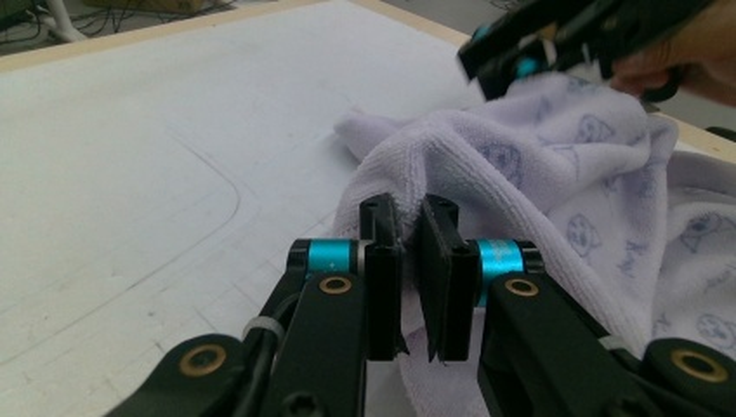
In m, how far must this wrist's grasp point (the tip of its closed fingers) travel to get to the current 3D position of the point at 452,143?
0.030

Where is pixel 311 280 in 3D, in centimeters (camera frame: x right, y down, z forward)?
(-1.1, 1.3, 7.1)

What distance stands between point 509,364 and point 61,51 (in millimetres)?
420

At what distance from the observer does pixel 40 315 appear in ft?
0.512

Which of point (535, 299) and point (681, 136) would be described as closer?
point (535, 299)

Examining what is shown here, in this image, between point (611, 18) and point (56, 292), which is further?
point (611, 18)

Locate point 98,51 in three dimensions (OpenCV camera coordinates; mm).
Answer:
(-230, -134, 317)

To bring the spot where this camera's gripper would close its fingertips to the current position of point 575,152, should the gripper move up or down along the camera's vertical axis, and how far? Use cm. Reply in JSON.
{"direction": "up", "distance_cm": 2.8}

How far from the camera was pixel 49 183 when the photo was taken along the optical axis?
0.207 m

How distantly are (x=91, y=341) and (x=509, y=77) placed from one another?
0.236 m

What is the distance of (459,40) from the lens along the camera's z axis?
46.3 centimetres

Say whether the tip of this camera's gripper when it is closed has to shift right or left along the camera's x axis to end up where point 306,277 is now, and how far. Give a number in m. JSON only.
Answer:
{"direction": "left", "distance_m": 0.023}

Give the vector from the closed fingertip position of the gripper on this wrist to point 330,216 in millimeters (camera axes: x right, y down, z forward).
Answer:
(-31, -3, 106)

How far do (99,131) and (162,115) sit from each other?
39mm

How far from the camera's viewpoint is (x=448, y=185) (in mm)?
112

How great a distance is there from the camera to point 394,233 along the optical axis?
8.6cm

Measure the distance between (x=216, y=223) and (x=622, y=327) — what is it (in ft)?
0.603

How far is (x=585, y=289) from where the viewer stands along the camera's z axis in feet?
0.312

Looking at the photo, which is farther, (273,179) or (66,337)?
(273,179)

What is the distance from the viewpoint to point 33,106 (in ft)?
0.824

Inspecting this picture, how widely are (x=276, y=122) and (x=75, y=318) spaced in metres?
0.173

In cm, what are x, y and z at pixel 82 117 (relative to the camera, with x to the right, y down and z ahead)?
(-19.2, -6.1, 25.1)

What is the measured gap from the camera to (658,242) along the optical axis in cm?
13.6

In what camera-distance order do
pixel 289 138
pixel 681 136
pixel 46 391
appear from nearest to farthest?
pixel 46 391 < pixel 289 138 < pixel 681 136

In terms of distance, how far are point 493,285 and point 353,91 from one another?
28.4cm

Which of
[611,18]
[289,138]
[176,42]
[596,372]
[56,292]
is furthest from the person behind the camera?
[176,42]

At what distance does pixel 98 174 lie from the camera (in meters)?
0.216
